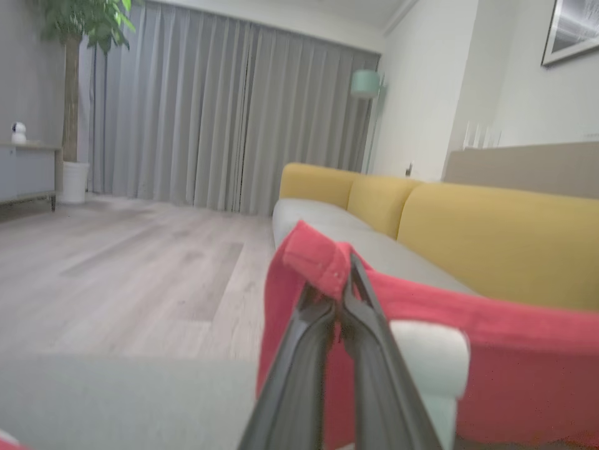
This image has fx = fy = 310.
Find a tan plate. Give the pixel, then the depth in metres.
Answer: No tan plate in view
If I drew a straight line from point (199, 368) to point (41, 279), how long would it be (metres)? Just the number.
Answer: 1.37
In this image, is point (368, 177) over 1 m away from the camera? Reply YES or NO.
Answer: YES
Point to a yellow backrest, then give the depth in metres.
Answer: (528, 243), 0.77 m
